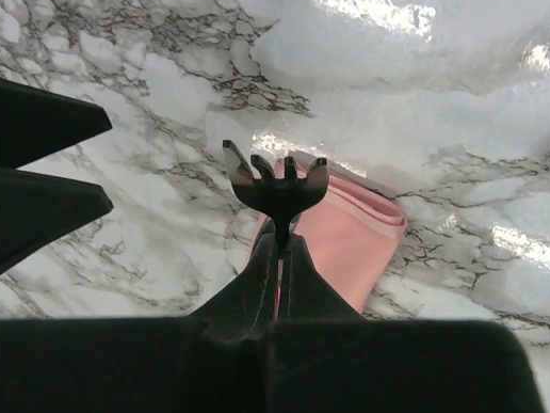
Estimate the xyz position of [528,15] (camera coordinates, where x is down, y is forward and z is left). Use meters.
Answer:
(-0.090, 0.186, -0.120)

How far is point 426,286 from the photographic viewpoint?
257 millimetres

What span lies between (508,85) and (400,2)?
0.07m

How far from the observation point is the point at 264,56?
25.0 cm

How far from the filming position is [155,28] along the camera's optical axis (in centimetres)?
27.6

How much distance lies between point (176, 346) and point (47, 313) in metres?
0.48

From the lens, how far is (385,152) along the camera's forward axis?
23.9cm

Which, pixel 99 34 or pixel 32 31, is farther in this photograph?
pixel 32 31

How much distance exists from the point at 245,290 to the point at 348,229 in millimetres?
161

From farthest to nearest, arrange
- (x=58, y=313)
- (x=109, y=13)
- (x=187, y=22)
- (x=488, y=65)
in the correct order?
(x=58, y=313) > (x=109, y=13) > (x=187, y=22) > (x=488, y=65)

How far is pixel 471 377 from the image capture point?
0.03 meters

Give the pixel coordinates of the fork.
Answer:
(278, 183)

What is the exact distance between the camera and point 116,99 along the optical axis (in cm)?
31.1

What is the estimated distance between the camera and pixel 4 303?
483 millimetres

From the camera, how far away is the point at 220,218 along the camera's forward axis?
1.012 feet

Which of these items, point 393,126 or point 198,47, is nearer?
point 393,126

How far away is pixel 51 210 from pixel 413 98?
0.18 m

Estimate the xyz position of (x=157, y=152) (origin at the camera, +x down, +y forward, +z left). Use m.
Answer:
(-0.040, 0.312, 0.086)
